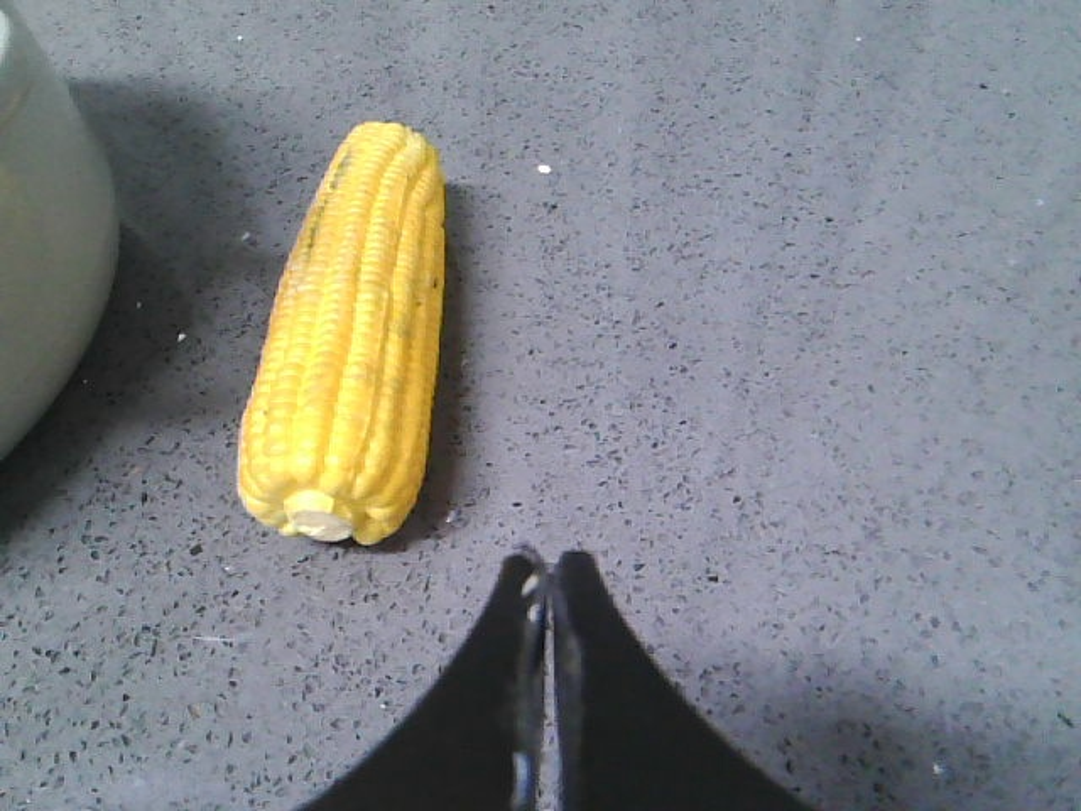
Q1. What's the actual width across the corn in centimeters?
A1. 4.8 centimeters.

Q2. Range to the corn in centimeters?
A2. 21.2 centimeters.

